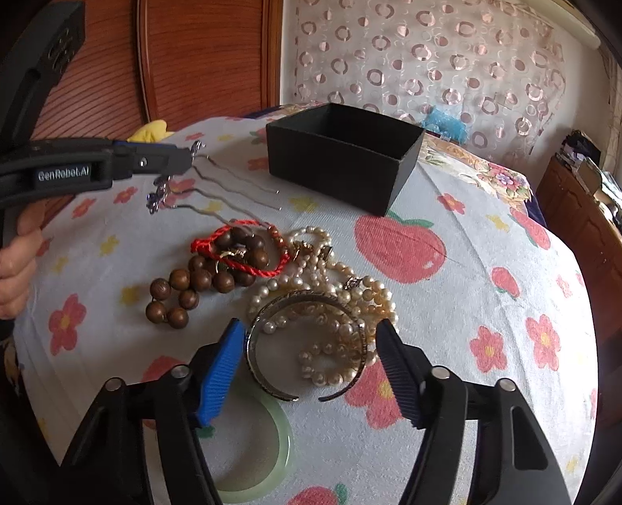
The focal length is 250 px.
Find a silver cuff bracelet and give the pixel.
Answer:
[308, 344]

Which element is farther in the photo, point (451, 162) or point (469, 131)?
point (469, 131)

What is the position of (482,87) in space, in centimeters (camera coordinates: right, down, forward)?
(130.1, -127.4, 119.6)

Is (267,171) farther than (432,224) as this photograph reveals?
Yes

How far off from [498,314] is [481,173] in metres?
1.17

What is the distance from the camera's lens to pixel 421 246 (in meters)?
0.19

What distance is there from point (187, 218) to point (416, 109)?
6.771ft

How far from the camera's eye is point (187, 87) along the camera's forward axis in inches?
28.89

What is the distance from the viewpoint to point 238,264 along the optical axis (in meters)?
0.14

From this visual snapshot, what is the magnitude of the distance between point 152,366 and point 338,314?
0.378 ft

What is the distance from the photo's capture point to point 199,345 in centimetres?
12.4

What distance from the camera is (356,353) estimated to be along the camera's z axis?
118mm

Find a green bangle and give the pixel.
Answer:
(272,452)

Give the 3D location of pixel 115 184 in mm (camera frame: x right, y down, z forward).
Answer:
(-266, -96, 247)

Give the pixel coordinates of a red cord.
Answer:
[248, 249]

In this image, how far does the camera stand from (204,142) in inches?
12.42

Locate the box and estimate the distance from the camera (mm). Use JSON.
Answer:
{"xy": [344, 153], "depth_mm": 184}

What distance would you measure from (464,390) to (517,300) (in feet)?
0.52

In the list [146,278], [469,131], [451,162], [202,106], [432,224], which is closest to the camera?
[146,278]

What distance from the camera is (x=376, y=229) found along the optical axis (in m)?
0.20

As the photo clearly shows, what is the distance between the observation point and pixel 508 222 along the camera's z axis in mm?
224
